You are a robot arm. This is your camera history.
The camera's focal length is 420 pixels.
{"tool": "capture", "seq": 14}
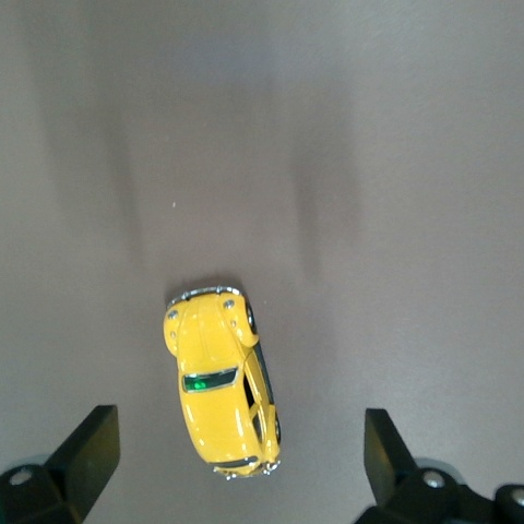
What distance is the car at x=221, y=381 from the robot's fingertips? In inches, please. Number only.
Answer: 1.8
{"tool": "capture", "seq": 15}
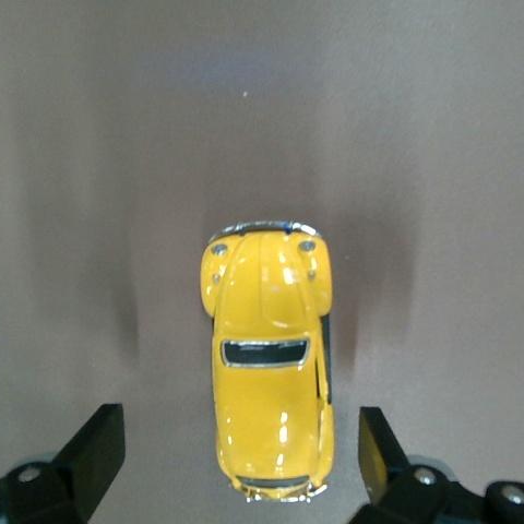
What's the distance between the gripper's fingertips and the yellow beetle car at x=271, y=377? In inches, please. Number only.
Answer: 1.5
